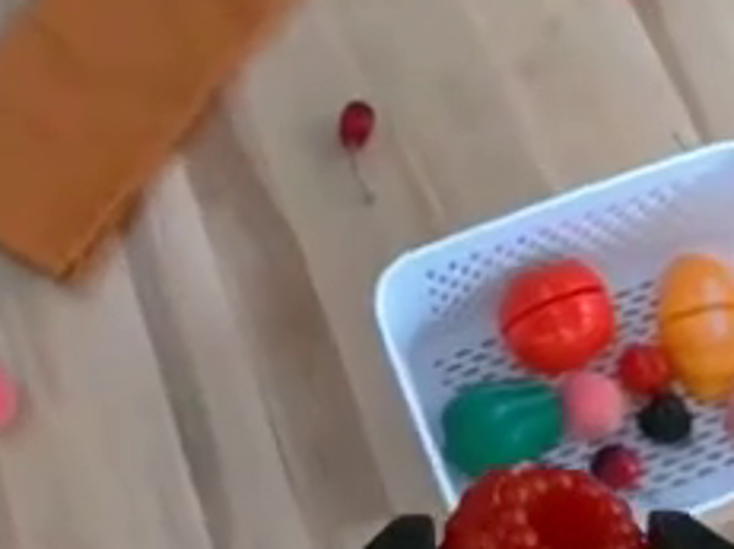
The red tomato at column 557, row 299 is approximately 2 inches in width.
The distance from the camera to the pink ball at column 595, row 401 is 19 inches.
